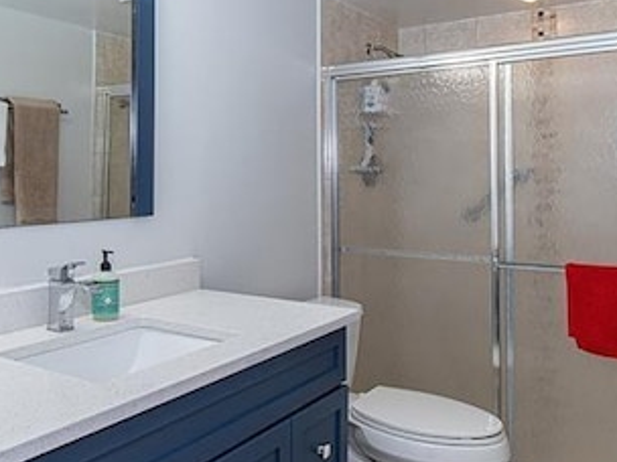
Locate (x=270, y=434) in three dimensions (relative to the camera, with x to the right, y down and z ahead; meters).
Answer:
(-0.09, 0.44, 1.52)

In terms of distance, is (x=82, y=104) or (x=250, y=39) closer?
(x=82, y=104)

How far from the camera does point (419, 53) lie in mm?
3765

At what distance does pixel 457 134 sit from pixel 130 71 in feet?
4.86

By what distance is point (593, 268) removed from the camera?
2600mm

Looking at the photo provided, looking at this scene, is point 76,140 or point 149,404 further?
point 76,140

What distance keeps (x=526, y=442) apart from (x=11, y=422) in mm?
2334

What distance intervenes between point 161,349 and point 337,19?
77.3 inches

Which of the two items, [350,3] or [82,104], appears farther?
[350,3]

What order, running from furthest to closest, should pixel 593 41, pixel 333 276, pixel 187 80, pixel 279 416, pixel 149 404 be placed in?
pixel 333 276, pixel 593 41, pixel 187 80, pixel 279 416, pixel 149 404

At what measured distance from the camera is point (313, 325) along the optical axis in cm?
166

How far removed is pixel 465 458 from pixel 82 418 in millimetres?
1547

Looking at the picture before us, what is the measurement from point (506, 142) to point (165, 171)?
55.4 inches

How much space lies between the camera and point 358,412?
8.08 feet

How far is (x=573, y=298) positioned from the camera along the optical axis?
262 centimetres

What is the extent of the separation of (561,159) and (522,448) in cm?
113

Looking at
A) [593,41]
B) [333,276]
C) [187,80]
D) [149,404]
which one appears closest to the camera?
[149,404]

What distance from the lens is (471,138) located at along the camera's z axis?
112 inches

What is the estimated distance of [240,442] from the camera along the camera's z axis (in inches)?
56.0

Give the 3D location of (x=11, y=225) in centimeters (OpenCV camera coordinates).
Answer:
(-73, -1, 159)

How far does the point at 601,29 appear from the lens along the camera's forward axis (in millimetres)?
3356

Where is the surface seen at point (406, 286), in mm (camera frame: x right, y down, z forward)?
(402, 229, 3011)

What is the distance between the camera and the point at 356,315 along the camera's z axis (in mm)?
2055
